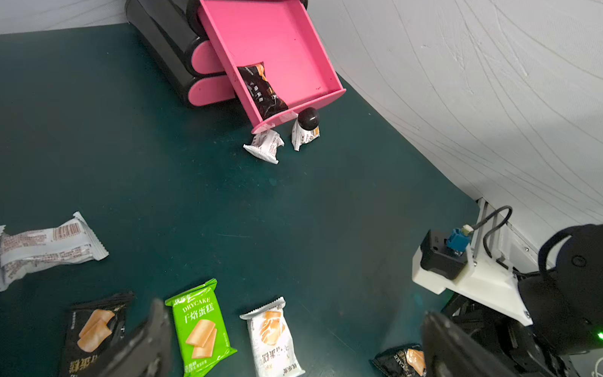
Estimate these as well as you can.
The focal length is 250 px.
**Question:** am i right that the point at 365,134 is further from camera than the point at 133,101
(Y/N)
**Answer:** Y

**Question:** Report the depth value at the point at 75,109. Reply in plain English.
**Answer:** The depth is 0.32 metres.

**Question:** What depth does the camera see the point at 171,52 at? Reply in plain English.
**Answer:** Its depth is about 0.37 metres.

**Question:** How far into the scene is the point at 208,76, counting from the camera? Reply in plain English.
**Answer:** It's roughly 0.37 metres from the lens.

